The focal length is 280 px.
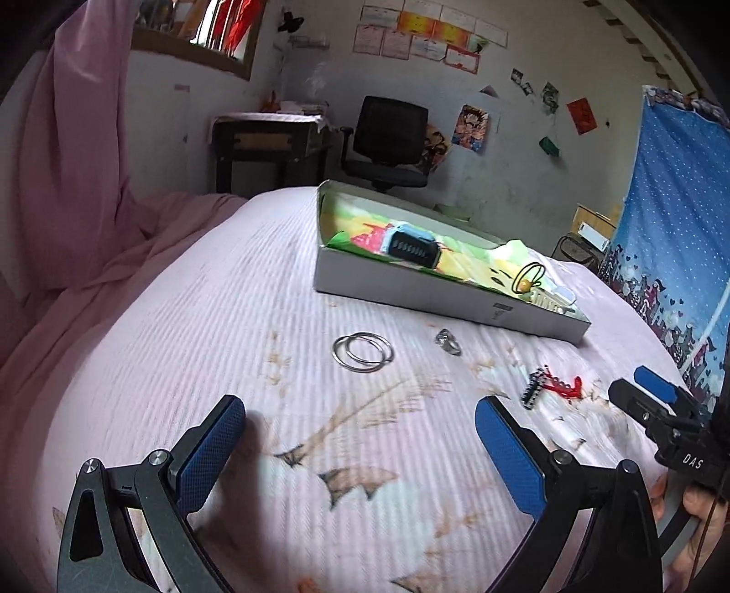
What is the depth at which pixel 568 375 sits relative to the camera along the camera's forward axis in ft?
0.709

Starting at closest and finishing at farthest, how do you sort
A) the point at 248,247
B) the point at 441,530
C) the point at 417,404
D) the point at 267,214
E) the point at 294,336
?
the point at 441,530 < the point at 417,404 < the point at 294,336 < the point at 248,247 < the point at 267,214

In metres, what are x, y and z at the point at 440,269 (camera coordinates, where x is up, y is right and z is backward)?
(0.056, 0.093, -0.314)

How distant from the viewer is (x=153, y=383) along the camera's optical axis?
116 millimetres

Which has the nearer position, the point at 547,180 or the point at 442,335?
the point at 442,335

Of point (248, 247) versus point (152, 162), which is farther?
point (152, 162)

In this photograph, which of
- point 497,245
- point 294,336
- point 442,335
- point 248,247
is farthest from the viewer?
point 497,245

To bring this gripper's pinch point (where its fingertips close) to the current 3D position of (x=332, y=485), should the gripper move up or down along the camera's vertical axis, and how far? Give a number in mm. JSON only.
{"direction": "down", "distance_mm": 30}

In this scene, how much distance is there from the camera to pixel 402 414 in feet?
0.424

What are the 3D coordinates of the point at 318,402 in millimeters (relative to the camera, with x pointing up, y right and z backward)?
(-39, -20, -126)

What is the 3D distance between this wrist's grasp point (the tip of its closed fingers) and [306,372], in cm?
3.0

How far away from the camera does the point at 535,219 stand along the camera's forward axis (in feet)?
6.975

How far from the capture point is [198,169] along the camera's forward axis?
2.581 ft

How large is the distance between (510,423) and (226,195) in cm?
87.7

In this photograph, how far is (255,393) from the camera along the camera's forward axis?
123 millimetres

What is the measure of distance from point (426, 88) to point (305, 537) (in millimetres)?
2358

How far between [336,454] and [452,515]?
5.6 centimetres

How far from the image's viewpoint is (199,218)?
1.940 feet

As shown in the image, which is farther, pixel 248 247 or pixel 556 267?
pixel 556 267

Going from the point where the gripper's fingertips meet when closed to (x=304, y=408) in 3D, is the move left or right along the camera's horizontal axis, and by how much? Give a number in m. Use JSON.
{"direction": "left", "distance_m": 0.025}

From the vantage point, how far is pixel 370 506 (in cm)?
9.0

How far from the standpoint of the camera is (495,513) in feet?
0.299

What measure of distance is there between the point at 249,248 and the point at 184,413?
174 millimetres

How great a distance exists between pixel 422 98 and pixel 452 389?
7.342 feet

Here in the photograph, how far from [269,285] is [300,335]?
0.186 feet

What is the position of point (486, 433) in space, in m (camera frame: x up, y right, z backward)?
(-0.048, 0.052, -0.101)

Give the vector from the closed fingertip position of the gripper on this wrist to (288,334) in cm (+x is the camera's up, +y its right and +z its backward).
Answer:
(2.5, -4.2, -3.0)
